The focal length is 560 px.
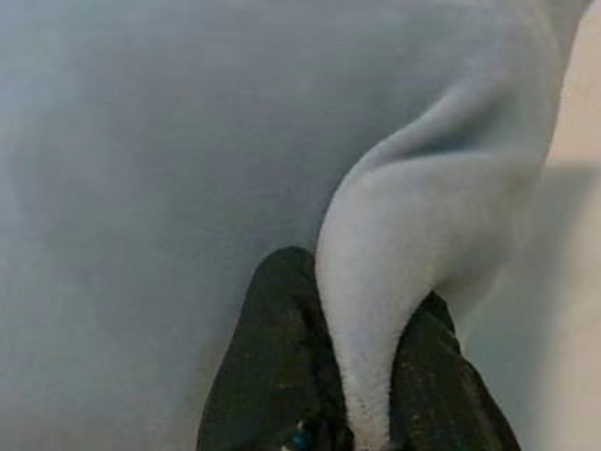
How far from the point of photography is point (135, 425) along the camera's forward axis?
8.6 centimetres

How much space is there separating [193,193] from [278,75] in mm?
30

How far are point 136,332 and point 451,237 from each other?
54mm

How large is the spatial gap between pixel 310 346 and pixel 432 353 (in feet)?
0.050

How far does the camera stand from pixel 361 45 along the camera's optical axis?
11.7 cm

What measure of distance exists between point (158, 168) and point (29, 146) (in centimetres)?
2.5

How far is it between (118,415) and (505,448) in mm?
57

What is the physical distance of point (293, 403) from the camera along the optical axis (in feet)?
0.198

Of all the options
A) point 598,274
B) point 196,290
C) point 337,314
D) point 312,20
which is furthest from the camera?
point 598,274

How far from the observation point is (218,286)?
98 millimetres

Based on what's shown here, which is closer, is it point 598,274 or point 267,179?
point 267,179

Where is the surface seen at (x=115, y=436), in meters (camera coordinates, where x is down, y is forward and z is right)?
(0.032, 0.085, -0.028)

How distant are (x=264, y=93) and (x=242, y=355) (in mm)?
60

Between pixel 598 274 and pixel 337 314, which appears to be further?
pixel 598 274

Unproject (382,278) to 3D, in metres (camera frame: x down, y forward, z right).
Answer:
(0.007, 0.076, 0.011)

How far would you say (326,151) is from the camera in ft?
0.355

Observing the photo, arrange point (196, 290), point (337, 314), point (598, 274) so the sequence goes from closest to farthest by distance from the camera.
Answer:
point (337, 314) < point (196, 290) < point (598, 274)

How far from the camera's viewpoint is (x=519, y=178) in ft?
0.398

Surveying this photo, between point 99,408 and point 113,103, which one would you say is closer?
point 99,408

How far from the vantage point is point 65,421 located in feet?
0.279

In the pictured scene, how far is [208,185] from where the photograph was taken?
0.104 m

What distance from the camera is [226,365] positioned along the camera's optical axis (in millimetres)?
70

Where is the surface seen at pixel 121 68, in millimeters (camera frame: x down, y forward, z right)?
(-32, 114, -36)
